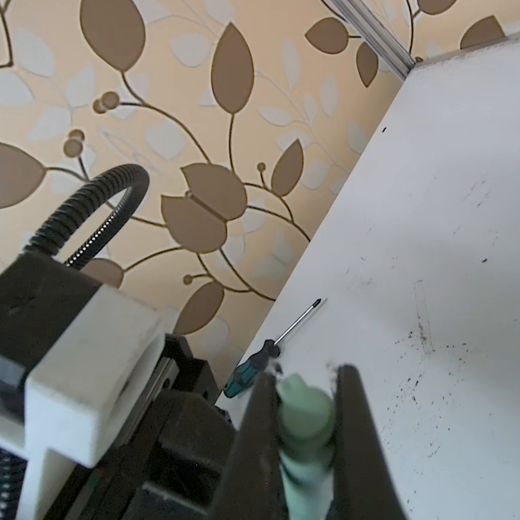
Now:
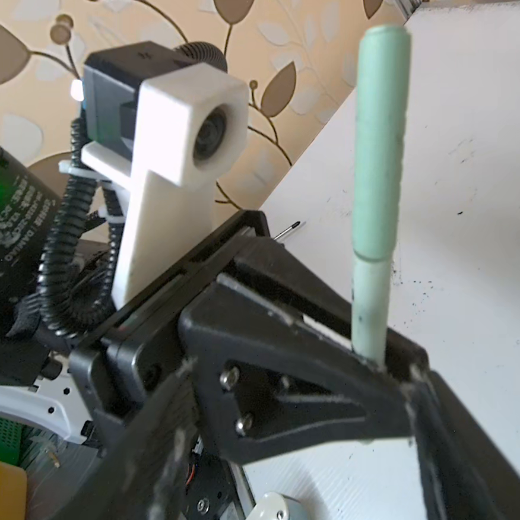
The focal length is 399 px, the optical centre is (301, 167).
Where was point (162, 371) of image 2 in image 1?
moved
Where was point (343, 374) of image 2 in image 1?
moved
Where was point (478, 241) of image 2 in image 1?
[509, 288]
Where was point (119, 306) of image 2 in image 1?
moved
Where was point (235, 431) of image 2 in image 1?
moved
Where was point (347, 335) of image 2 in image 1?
moved
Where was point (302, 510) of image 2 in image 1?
out of view
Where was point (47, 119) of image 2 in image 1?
hidden
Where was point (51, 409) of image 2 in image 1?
out of view
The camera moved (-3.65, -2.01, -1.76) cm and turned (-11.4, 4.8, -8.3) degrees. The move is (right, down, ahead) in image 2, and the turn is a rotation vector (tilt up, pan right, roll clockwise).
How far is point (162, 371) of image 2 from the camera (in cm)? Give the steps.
Match in image 1: it moved, so can't triangulate
Depth by eye ≈ 13.2 cm
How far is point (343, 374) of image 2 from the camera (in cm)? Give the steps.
Match in image 1: it moved, so can't triangulate
Depth by eye ≈ 12.6 cm
